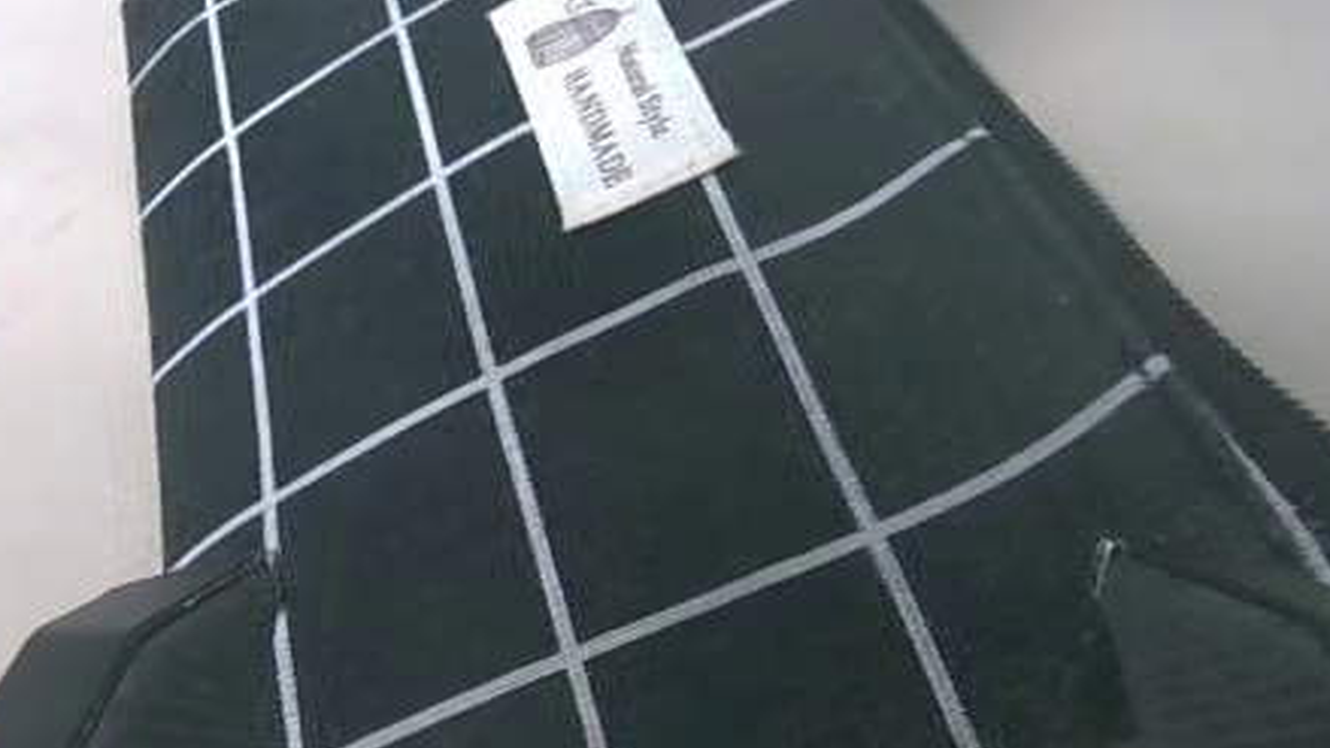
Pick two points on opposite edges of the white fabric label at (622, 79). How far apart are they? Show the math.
Physical span ≈ 2.3 cm
Edge pixels: (530, 122), (684, 51)
Apparent span = √((684 - 530)² + (122 - 51)²) = 170 px
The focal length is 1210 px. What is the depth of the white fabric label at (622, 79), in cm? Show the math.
Distance = focal length × physical span / apparent span = 1210 × 2.3 / 170 = 16.4 cm
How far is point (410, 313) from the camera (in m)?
0.160
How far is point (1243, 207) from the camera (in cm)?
13.5
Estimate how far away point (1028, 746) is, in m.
0.103
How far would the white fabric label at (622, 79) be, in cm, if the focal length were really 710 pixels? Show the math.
Distance = focal length × physical span / apparent span = 710 × 2.3 / 170 = 9.6 cm
